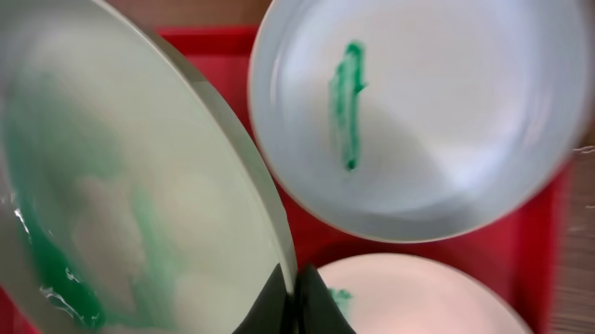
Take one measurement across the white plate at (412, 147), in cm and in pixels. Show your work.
Actual size ≈ 18.2 cm
Edge pixels: (252, 121), (583, 121)
Apparent size = 583 - 252 = 331 px
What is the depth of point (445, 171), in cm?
19.0
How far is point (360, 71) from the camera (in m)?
0.189
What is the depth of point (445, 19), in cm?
17.7
